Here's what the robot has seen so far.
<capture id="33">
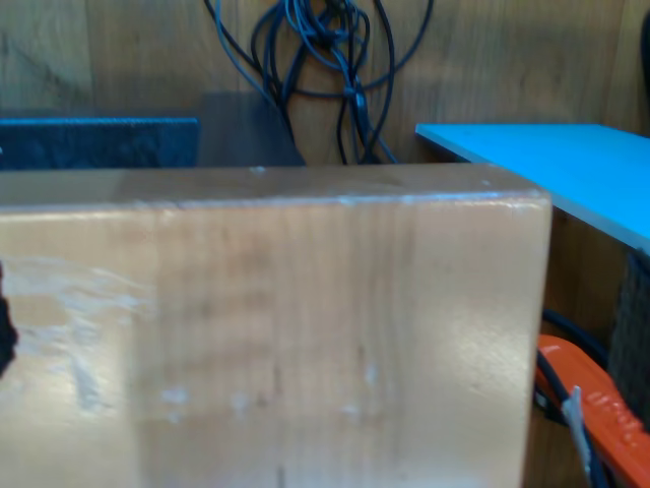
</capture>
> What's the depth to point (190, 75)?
Approximately 43.5 cm
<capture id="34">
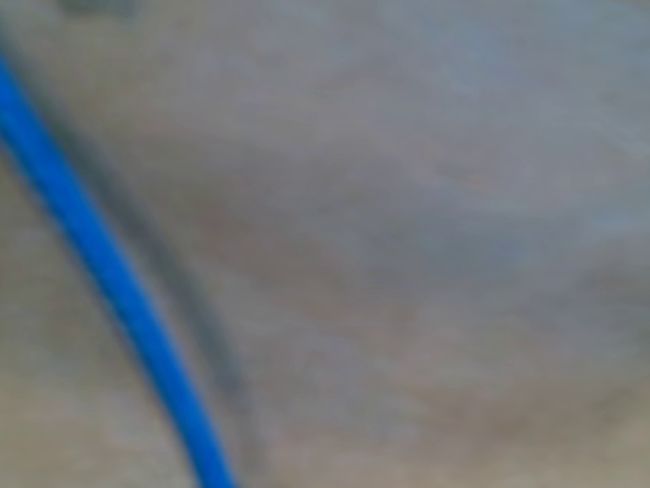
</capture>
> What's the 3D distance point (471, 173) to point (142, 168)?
Approximately 5.8 cm
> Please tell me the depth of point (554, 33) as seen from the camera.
Approximately 13.9 cm
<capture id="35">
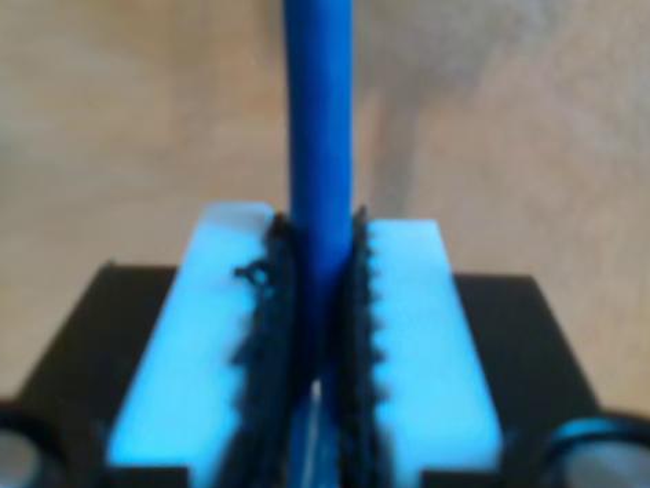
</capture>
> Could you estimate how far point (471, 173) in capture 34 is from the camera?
Approximately 15.0 cm
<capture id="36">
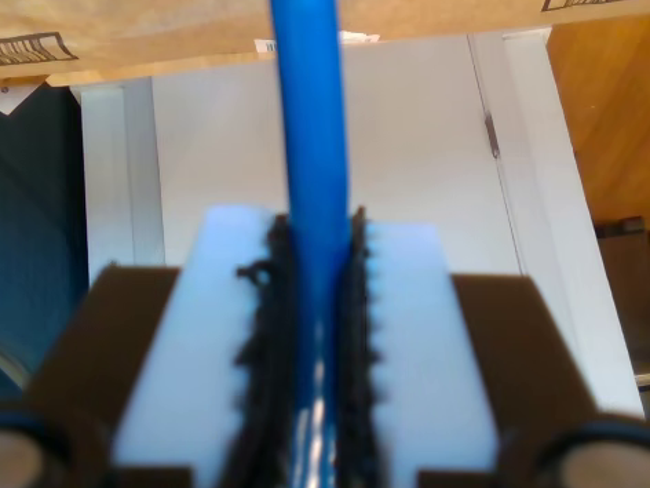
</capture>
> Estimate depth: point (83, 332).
Approximately 8.4 cm
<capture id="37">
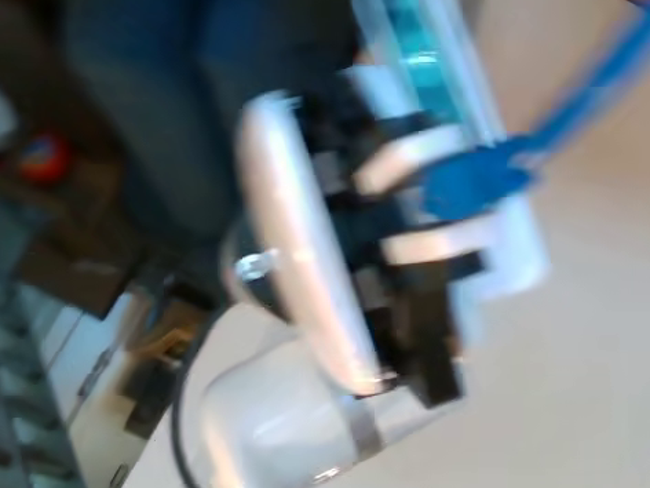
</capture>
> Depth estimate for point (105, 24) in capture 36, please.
Approximately 35.1 cm
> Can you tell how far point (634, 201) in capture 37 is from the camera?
Approximately 131.4 cm
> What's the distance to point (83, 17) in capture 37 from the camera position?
Approximately 125.4 cm
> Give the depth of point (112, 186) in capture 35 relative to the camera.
Approximately 12.8 cm
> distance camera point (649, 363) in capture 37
Approximately 123.1 cm
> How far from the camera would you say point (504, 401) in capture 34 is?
Approximately 17.5 cm
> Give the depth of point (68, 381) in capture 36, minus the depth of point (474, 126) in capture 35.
-4.3 cm
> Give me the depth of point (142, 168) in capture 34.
Approximately 14.7 cm
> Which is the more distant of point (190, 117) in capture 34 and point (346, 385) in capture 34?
Point (346, 385) in capture 34
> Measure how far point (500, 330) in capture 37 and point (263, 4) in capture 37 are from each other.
Approximately 62.9 cm
